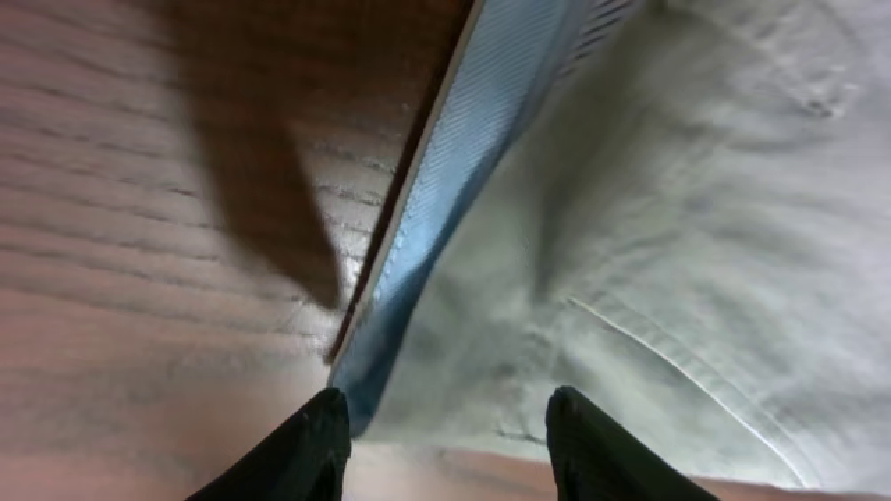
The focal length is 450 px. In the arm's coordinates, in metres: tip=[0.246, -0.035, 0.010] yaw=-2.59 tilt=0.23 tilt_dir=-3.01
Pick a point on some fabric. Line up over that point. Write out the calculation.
Fabric: at (660, 277)
Going straight down, the gripper lands at: (425, 331)
Error right in the picture ≈ 0.063 m
Error up in the picture ≈ 0.009 m
Picture right, in the arm's axes = (cos(yaw), sin(yaw)) = (cos(-2.59), sin(-2.59)) = (-0.852, -0.524)
Picture up, in the arm's axes = (-sin(yaw), cos(yaw)) = (0.524, -0.852)
Move = error right * picture right + error up * picture up = 0.063 * (-0.852, -0.524) + 0.009 * (0.524, -0.852) = (-0.049, -0.041) m
Goal = tip + move = (0.246, -0.035) + (-0.049, -0.041) = (0.197, -0.076) m
Distance to move = sqrt((-0.049)^2 + (-0.041)^2) = 0.064 m
Lined up before the move (within 0.02 m)? 0.064 >= 0.02, so no
